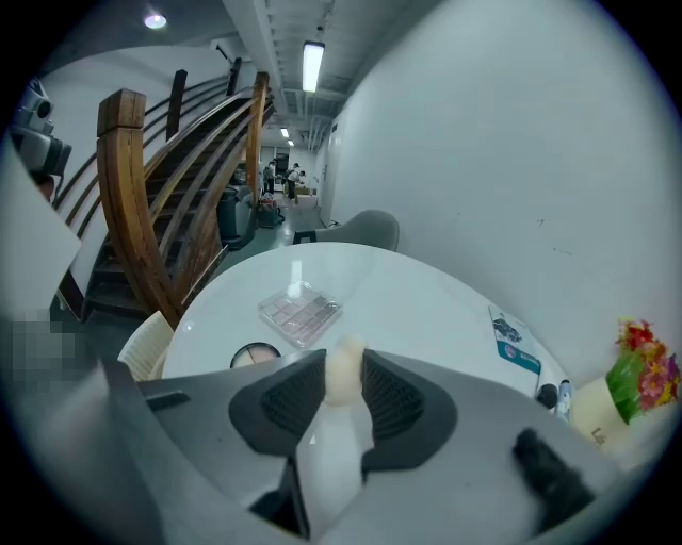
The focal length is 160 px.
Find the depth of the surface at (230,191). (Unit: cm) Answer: It's about 142.1 centimeters away.
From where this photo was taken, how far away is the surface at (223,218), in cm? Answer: Close to 148.7 centimeters.
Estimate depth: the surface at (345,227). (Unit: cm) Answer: Around 85.6 centimeters.
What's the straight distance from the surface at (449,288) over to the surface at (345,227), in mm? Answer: That's roughly 643 millimeters.
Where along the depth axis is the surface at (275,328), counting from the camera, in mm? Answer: 180 millimeters.
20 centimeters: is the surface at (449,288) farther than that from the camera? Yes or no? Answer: yes
